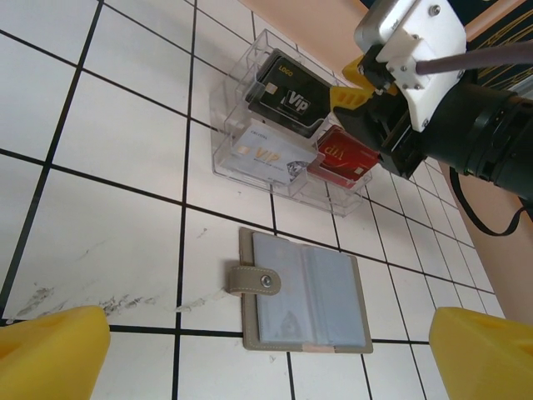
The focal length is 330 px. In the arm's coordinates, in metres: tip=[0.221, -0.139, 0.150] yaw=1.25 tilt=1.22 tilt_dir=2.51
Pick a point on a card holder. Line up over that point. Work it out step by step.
Card holder: at (321, 299)
Where the gripper would land: (104, 379)
Error right in the image ≈ 0.173 m
Error up in the image ≈ 0.084 m
Image right, in the arm's axes = (cos(yaw), sin(yaw)) = (cos(1.25), sin(1.25)) = (0.315, 0.949)
Image up, in the arm's axes = (-sin(yaw), cos(yaw)) = (-0.949, 0.315)
Move = error right × image right + error up × image up = 0.173 × (0.315, 0.949) + 0.084 × (-0.949, 0.315) = (-0.025, 0.191) m
Goal = tip + move = (0.221, -0.139) + (-0.025, 0.191) = (0.196, 0.052) m
Length of the move = √((-0.025)² + 0.191²) = 0.193 m
Lined up before moving (within 0.02 m)? 0.193 ≥ 0.02, so no
